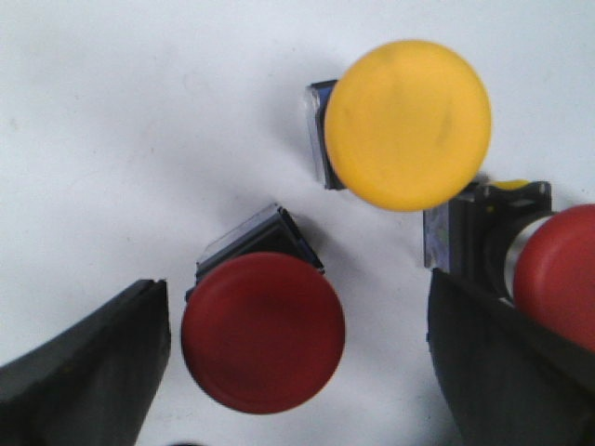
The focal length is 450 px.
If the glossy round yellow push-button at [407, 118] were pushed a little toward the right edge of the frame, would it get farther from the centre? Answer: yes
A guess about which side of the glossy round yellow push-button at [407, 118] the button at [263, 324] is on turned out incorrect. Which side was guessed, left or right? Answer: right
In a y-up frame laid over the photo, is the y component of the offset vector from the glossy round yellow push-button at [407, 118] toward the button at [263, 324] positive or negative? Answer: negative
